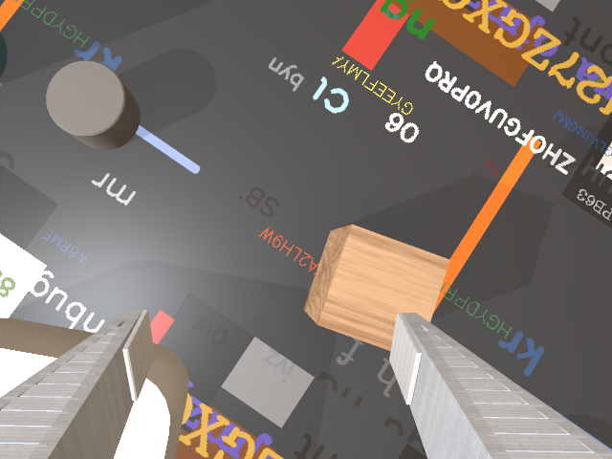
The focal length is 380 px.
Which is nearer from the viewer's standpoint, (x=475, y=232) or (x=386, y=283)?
(x=386, y=283)

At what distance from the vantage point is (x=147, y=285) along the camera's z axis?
0.215 metres

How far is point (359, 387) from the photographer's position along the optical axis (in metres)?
0.229

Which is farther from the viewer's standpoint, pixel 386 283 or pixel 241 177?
pixel 241 177

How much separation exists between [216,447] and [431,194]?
196 millimetres

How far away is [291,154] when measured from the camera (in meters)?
0.232

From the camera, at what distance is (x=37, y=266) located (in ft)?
0.679

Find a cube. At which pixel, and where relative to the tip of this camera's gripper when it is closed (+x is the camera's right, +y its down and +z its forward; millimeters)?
[372, 284], offset (40, -3, 78)

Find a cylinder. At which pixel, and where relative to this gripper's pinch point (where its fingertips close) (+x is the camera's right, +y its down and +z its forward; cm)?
(93, 105), offset (-10.2, -9.4, 8.5)

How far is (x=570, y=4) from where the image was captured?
0.265 meters

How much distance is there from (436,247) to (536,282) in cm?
6.6

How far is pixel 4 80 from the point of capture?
21.1 cm

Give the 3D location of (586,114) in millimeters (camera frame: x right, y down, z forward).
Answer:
(176, -73, 261)

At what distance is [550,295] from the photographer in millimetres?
250

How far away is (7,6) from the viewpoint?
213 mm

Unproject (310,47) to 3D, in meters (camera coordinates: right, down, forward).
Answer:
(0.002, -0.113, 0.238)

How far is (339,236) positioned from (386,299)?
3.9 cm

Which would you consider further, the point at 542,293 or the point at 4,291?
the point at 542,293

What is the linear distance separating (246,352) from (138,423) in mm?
71
